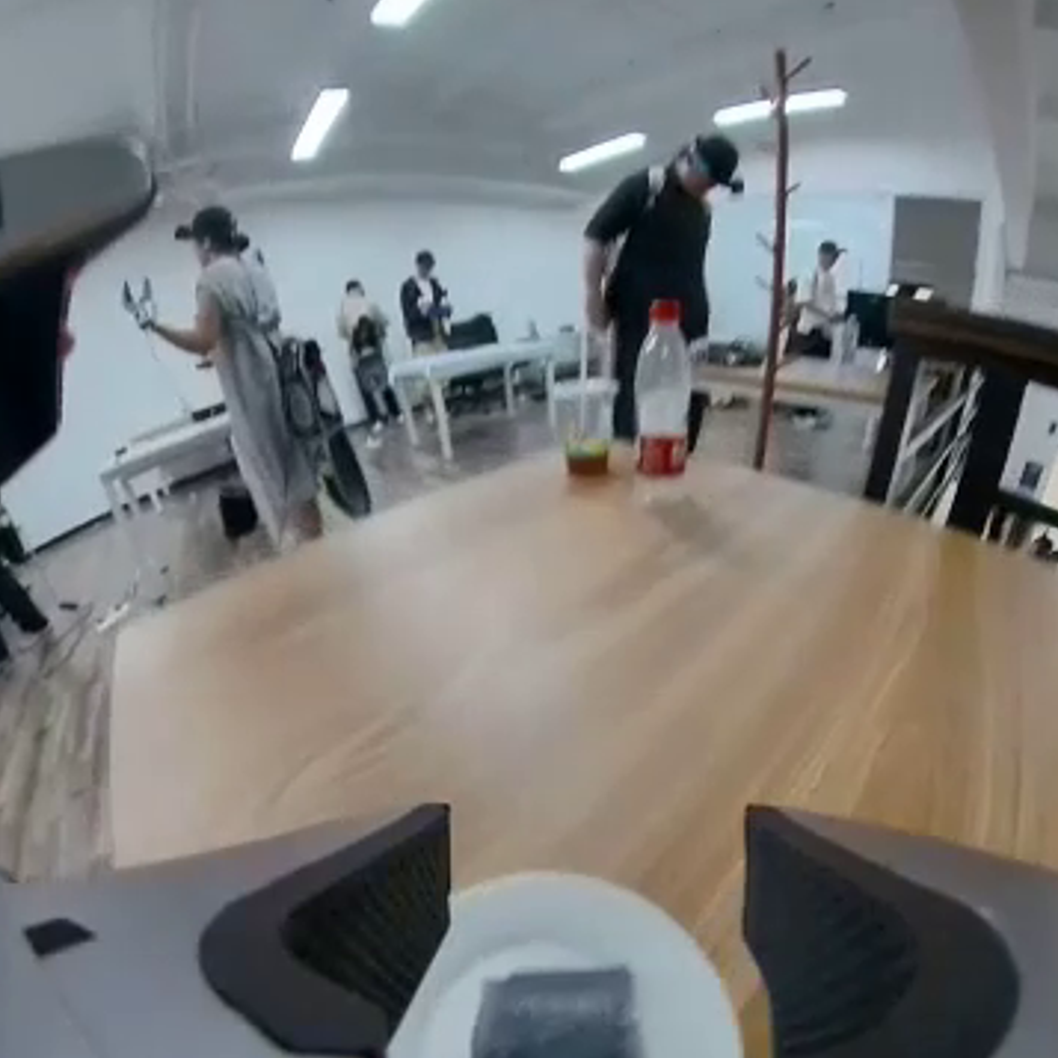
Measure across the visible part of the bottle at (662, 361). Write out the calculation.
Actual size ≈ 19.8 cm
Endpoints: (662, 300), (662, 475)
Size in the image = 475 − 300 = 175 px
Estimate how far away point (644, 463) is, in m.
0.538
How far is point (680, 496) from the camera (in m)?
0.578
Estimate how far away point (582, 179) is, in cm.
503.5
